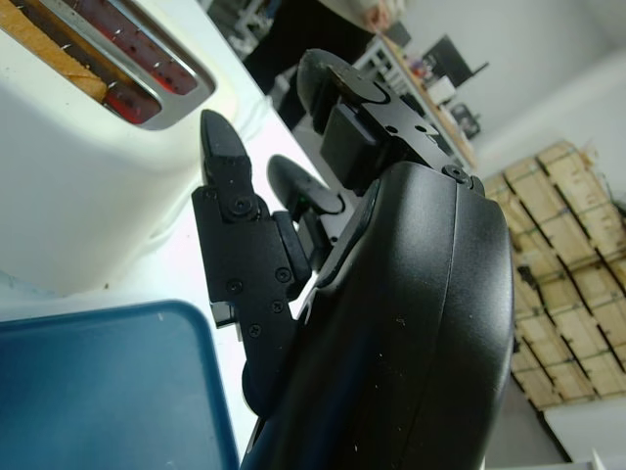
What's nearer the camera in this picture, the toaster at (78, 146) or the spot at pixel (283, 354)? -> the spot at pixel (283, 354)
